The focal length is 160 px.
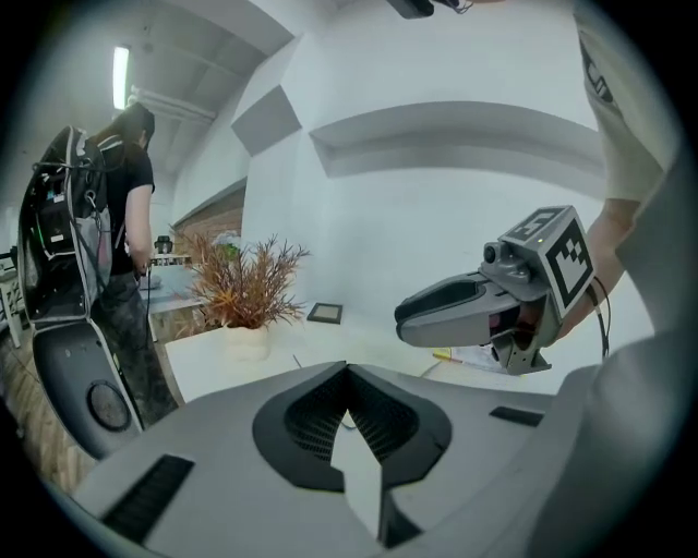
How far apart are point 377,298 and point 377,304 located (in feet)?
0.086

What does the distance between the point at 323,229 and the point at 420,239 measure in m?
0.410

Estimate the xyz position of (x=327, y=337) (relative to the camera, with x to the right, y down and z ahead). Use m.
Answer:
(-0.063, 0.162, 0.444)

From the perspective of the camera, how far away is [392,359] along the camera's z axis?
371mm

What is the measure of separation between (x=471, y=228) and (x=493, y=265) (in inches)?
16.76

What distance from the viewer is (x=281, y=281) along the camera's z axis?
1.057 feet

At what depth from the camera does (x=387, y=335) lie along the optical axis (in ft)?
1.608

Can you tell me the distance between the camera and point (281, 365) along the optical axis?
30.1cm

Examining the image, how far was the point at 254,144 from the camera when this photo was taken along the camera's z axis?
61.2 cm

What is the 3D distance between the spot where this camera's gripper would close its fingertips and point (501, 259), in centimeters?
15.3

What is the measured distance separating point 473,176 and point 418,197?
20.6 centimetres

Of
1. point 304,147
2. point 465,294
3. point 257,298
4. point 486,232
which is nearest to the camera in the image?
point 465,294

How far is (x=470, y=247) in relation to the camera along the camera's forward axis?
0.453 meters

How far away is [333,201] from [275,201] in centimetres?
24.4

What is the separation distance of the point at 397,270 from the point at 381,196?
0.942 feet

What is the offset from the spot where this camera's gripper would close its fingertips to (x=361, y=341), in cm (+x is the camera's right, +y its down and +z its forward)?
(2.4, 12.0, 33.0)

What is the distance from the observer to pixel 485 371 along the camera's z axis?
0.300 meters

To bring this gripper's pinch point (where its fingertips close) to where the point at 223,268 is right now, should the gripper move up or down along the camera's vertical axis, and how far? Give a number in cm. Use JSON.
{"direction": "up", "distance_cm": 7.0}

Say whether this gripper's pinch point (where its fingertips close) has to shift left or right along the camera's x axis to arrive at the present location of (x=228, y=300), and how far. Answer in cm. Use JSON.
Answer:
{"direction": "left", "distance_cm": 19.9}

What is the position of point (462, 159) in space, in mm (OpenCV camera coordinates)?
(382, -407, 418)

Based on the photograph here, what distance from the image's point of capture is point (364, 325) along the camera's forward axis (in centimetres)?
54.4

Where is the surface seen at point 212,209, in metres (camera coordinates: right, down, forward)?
(-1.574, -0.800, 1.469)

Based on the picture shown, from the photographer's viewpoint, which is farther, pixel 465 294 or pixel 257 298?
pixel 257 298

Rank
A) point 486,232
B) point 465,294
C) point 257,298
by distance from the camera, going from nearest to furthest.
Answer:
point 465,294, point 257,298, point 486,232

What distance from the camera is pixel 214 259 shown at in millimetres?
209

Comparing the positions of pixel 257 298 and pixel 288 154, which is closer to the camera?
pixel 257 298
